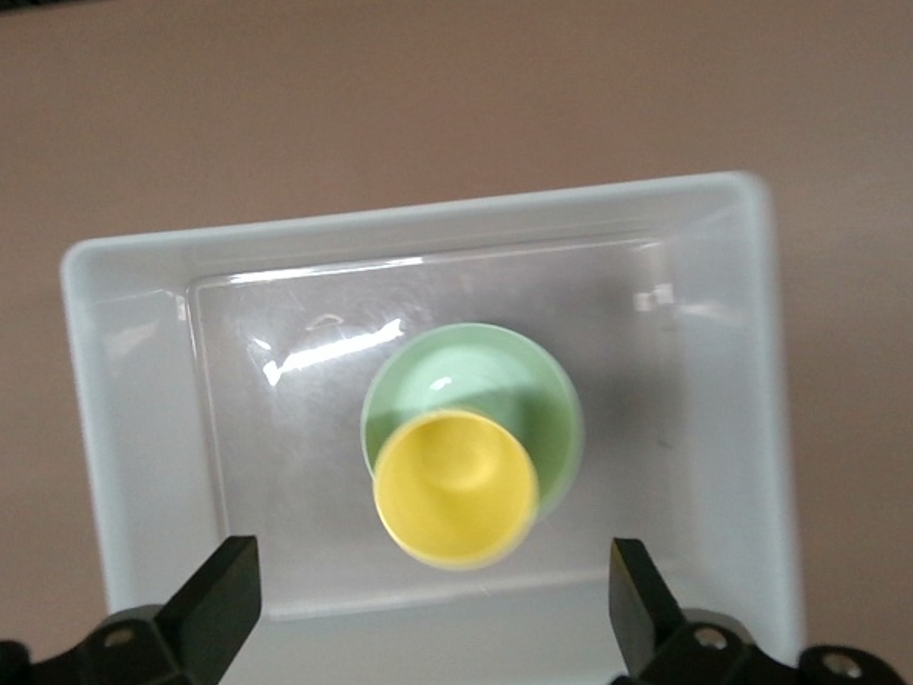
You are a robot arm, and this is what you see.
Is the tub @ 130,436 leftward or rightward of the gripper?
Left
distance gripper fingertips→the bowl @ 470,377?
Approx. 21.4 centimeters
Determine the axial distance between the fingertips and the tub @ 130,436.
Approx. 14.4 centimeters
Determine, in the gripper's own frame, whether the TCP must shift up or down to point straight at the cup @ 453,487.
Down
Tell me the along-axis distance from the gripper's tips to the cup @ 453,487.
Approx. 17.5 centimeters
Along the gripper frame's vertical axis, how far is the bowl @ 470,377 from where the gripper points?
2.6 centimeters up
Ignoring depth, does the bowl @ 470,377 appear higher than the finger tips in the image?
Yes
